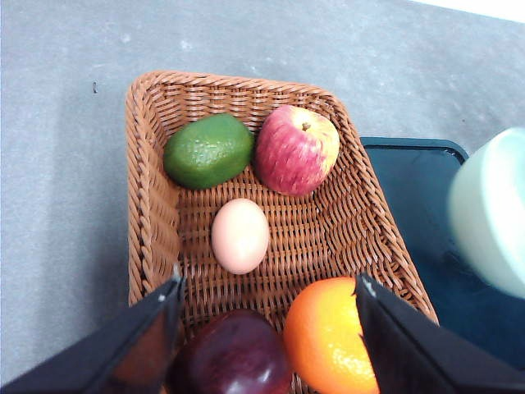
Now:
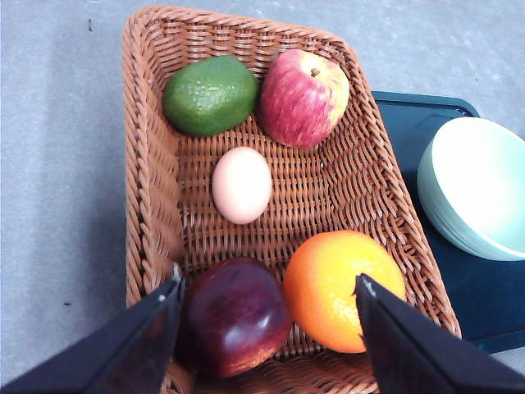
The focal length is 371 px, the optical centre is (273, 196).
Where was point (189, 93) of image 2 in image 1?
[189, 152]
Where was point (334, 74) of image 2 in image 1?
[324, 127]
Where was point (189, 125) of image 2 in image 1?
[189, 180]
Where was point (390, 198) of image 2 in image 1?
[384, 243]
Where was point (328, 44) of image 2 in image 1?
[318, 98]
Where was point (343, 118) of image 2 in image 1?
[335, 166]
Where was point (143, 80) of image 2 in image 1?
[146, 141]
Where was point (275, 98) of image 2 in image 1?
[269, 151]
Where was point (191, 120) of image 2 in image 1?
[191, 175]
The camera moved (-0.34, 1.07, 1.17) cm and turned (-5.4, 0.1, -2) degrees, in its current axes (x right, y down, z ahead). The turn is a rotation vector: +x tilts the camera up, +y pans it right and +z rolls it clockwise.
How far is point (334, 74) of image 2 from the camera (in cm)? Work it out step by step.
Match in image 1: (324, 127)
Lens distortion: small
Without the rotation = (324, 127) rotated by (5.4, -0.1, 2) degrees = (328, 92)
Shift in y = 92 − 74 = 18 px
Pixels from centre = 92 − 196 = -104 px
Depth = (focal length × move down − pixels from centre × move ahead) ÷ shift = (371 × 1.07 − (-104) × 1.17) ÷ 18 = (396.97 − (-121.68)) ÷ 18 = 518.65 ÷ 18 = 28.8 cm
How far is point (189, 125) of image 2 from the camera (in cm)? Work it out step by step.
Match in image 1: (189, 180)
Lens distortion: small
Without the rotation = (189, 180) rotated by (5.4, -0.1, 2) degrees = (189, 142)
Shift in y = 142 − 125 = 17 px
Pixels from centre = 142 − 196 = -54 px
Depth = (focal length × move down − pixels from centre × move ahead) ÷ shift = (371 × 1.07 − (-54) × 1.17) ÷ 17 = (396.97 − (-63.18)) ÷ 17 = 460.15 ÷ 17 = 27.1 cm
